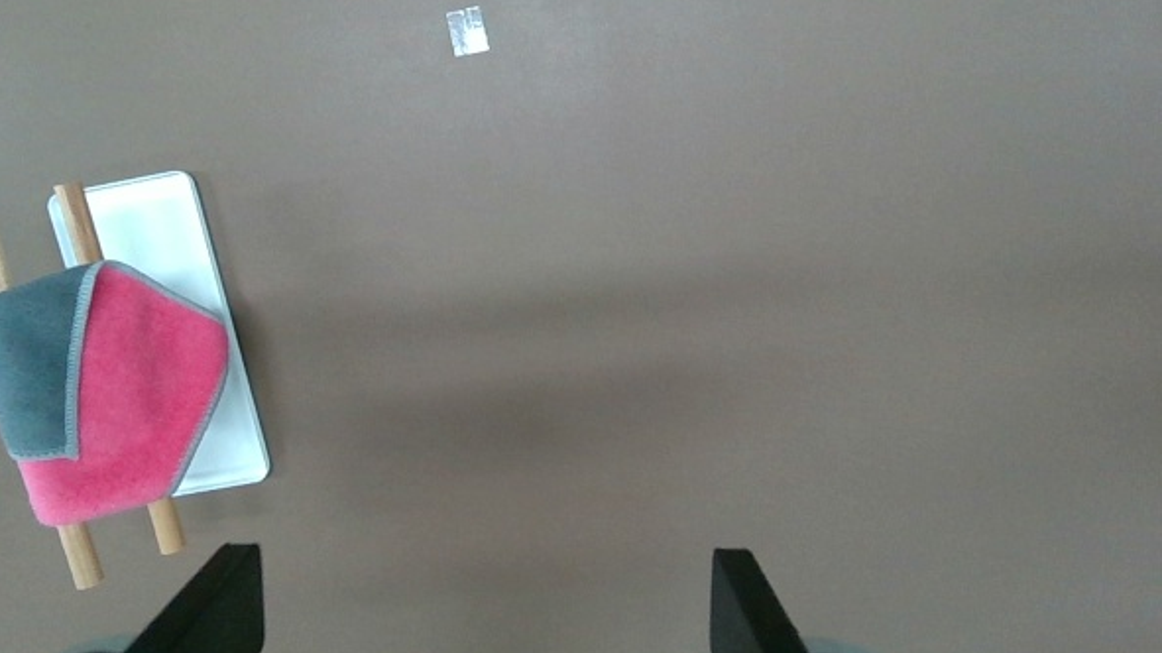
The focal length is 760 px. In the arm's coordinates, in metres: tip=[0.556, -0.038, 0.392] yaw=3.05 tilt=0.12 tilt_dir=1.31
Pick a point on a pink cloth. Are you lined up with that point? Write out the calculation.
Pink cloth: pixel (154, 353)
Going straight down, the gripper lands at: (535, 248)
Gap right in the picture ~ -0.241 m
Gap up in the picture ~ -0.046 m
Picture right, in the arm's axes = (cos(yaw), sin(yaw)) = (cos(3.05), sin(3.05)) = (-0.996, 0.091)
Picture up, in the arm's axes = (-sin(yaw), cos(yaw)) = (-0.091, -0.996)
Move = gap right * picture right + gap up * picture up = -0.241 * (-0.996, 0.091) + (-0.046) * (-0.091, -0.996) = (0.244, 0.024) m
Goal = tip + move = (0.556, -0.038) + (0.244, 0.024) = (0.800, -0.014) m
Length of the move = sqrt(0.244**2 + 0.024**2) = 0.245 m
Lined up (within 0.02 m)? 0.245 >= 0.02, so no
